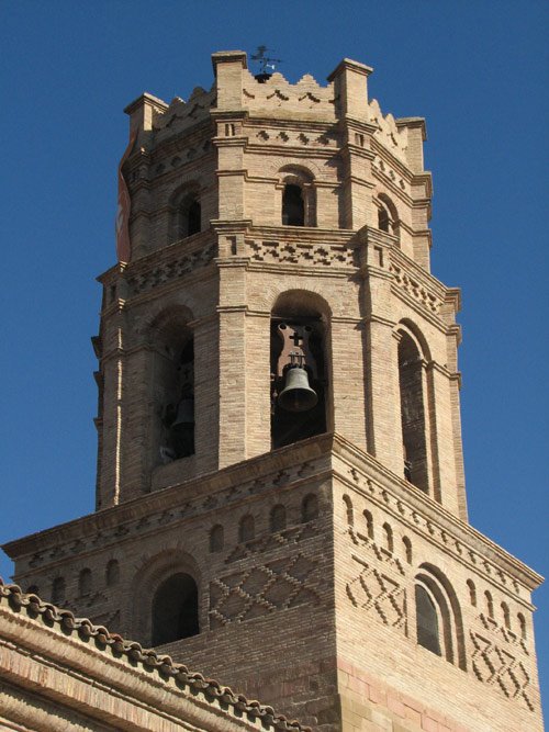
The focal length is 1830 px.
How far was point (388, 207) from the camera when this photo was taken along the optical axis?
1074 inches

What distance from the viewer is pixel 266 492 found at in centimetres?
2275

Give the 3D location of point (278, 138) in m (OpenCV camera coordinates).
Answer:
(0.06, -3.33, 26.72)

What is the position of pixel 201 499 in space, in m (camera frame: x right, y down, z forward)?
(-0.93, 1.70, 23.17)

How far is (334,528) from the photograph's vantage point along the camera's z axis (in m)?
22.0

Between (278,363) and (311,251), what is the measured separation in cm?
168

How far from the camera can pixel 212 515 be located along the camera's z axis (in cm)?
2305

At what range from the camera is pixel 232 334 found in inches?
957

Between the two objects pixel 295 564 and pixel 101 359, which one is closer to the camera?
pixel 295 564

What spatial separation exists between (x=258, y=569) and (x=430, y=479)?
3.45m

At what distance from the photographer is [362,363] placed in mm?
24297

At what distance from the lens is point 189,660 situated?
22.1 m

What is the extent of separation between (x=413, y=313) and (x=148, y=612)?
19.3ft

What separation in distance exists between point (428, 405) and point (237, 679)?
18.5 feet

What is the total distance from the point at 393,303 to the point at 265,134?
134 inches

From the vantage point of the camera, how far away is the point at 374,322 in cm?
2459

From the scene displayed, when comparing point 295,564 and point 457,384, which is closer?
point 295,564

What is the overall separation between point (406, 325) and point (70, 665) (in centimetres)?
1090

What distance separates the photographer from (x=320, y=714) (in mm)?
20672

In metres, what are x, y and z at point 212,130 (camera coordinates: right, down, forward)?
(-0.91, -3.48, 26.89)
